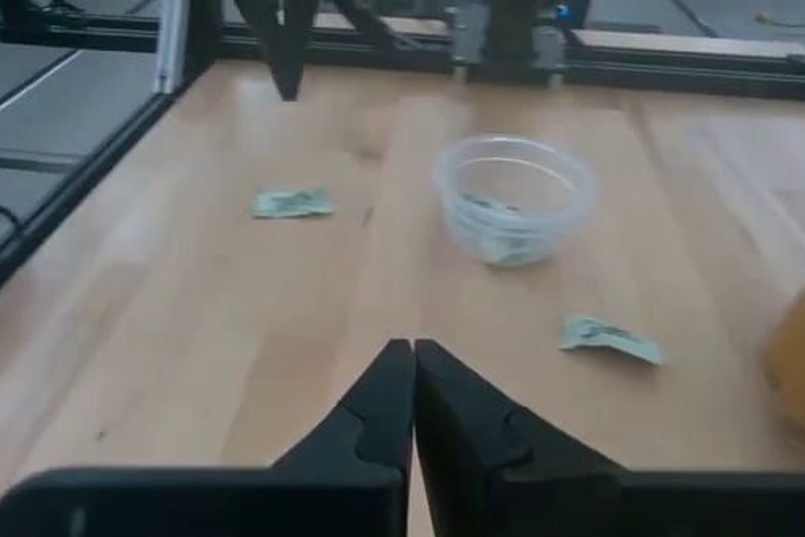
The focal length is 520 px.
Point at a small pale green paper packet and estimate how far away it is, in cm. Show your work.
Position in the image: (591, 332)
Endpoints: (564, 331), (659, 347)
Span in the image = √((659 − 564)² + (347 − 331)²) = 96 px
Real span ≈ 5.4 cm
Distance from the camera = focal length × real span / span in the image = 520 × 5.4 / 96 = 29.2 cm
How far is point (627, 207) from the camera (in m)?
0.414
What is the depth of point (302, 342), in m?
0.309
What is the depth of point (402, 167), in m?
0.452
